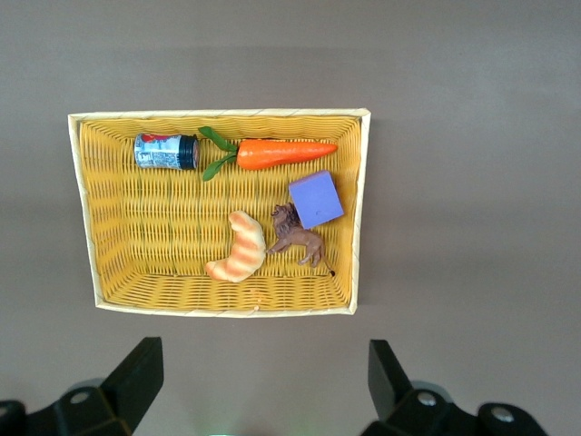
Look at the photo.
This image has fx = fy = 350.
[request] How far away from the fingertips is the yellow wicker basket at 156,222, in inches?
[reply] 17.0 in
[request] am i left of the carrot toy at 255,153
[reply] nope
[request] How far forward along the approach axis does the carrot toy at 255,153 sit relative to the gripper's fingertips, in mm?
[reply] 338 mm
